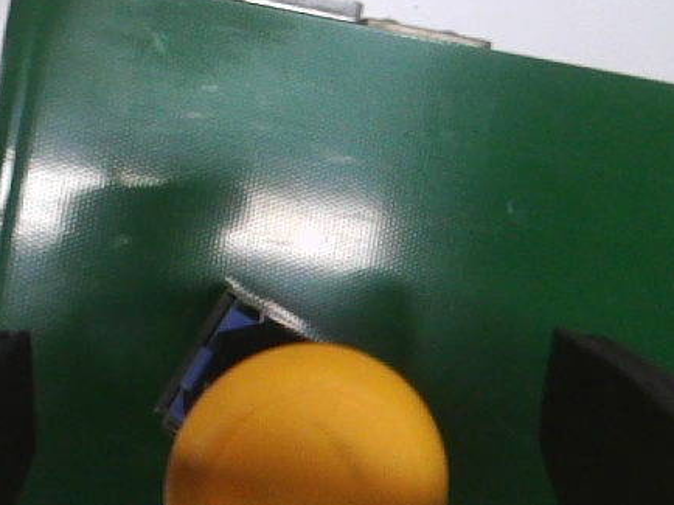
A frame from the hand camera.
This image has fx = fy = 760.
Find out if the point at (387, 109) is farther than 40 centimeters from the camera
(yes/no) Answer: No.
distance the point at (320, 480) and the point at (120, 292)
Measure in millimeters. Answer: 79
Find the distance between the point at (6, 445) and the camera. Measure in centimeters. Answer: 9.2
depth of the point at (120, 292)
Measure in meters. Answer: 0.167
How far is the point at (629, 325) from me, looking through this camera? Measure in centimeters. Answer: 19.1
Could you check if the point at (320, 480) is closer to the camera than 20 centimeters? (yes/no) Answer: Yes.
